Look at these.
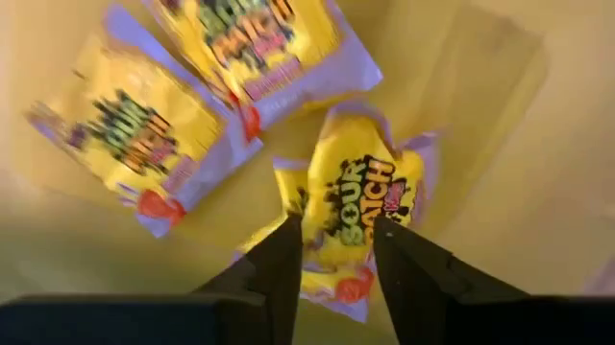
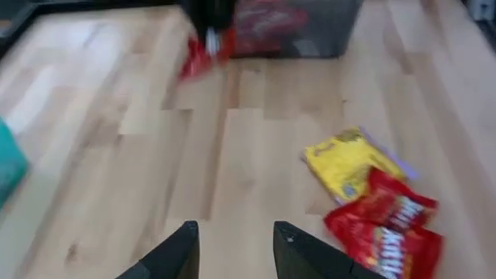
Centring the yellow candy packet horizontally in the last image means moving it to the left.
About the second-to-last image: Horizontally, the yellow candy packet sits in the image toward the left.
